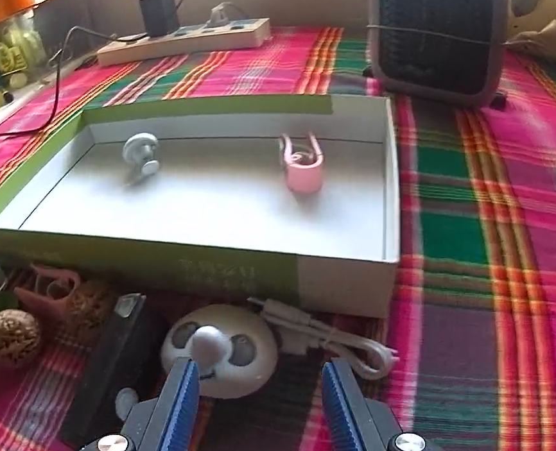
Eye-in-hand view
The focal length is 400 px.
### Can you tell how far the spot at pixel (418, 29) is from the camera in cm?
28.1 centimeters.

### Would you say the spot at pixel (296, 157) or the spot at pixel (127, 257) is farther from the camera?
The spot at pixel (296, 157).

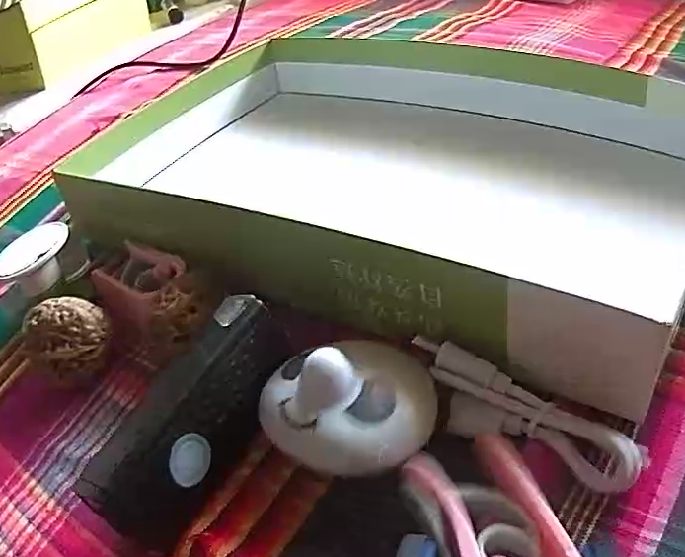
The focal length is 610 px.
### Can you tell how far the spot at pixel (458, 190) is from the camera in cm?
22.7 centimeters.

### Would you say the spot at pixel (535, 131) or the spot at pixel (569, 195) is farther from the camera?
The spot at pixel (535, 131).

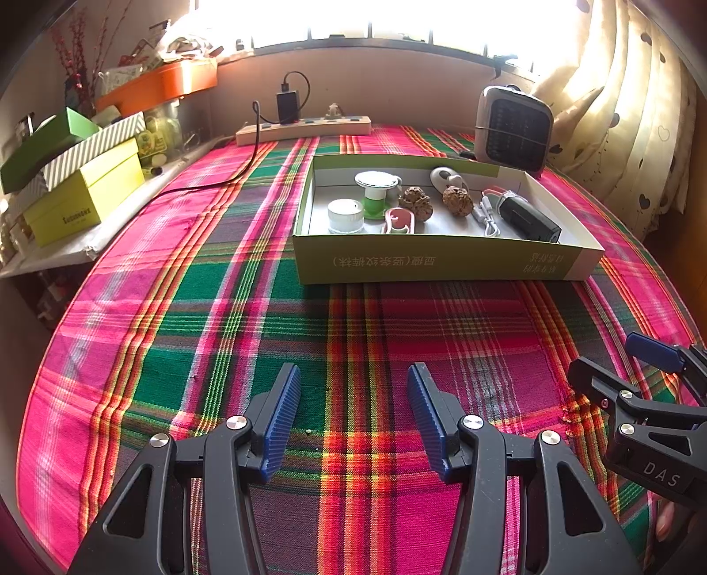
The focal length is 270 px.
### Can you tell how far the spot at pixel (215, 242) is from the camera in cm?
20.3 centimeters.

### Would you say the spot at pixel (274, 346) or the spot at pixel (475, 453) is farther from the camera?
The spot at pixel (274, 346).

